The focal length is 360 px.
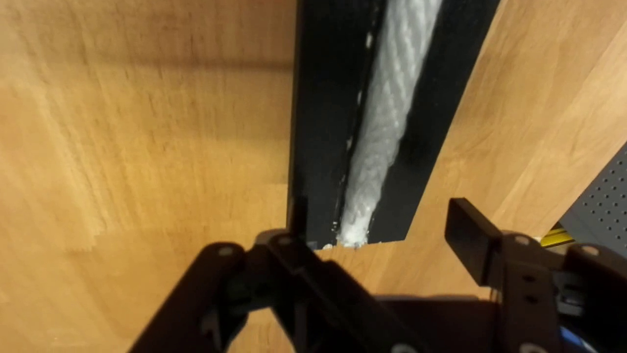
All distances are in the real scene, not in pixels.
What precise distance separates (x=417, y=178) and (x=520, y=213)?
19.7 cm

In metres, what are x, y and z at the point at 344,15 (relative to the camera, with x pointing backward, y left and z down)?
(-0.114, -0.009, -0.051)

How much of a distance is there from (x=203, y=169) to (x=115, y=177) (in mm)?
51

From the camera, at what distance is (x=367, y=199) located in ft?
0.542

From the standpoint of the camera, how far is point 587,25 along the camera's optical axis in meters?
0.198

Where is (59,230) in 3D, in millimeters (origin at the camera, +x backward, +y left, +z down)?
(-236, 167, 34)

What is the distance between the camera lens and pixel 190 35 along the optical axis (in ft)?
0.549

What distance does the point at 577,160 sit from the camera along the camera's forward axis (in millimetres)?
275

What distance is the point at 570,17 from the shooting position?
19.3cm

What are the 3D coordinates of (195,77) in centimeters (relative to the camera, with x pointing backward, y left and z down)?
(-18.1, 6.0, -5.1)

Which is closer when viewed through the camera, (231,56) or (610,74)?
(231,56)

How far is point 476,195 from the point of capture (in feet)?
0.936

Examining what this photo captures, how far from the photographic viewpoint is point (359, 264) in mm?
326

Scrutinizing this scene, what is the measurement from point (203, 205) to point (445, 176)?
0.569ft

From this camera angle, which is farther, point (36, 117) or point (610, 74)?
point (610, 74)

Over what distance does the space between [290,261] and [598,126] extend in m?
0.259

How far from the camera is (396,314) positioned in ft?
0.289

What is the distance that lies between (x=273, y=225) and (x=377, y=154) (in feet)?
0.458

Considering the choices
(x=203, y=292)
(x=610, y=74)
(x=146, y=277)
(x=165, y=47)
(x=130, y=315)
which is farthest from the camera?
(x=130, y=315)

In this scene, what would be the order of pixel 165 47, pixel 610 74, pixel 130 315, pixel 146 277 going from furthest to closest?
pixel 130 315 → pixel 146 277 → pixel 610 74 → pixel 165 47

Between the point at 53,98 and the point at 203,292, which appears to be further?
the point at 53,98

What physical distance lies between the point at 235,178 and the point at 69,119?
0.305ft

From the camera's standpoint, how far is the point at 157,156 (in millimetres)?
210
